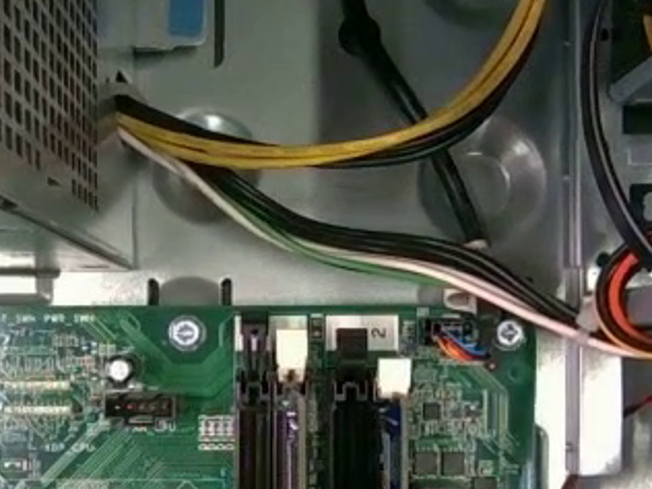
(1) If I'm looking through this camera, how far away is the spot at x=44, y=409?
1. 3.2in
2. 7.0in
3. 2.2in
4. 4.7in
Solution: 2.
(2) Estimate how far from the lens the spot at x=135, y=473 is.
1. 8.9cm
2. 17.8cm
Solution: 2.
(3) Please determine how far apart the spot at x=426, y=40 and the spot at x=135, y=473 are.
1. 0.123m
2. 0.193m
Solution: 1.
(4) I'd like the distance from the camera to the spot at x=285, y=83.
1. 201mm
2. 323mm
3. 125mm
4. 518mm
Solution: 1.
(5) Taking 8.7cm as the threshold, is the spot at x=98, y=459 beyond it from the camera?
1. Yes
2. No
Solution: 1.
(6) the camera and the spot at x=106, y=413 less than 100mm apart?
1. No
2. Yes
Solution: 1.
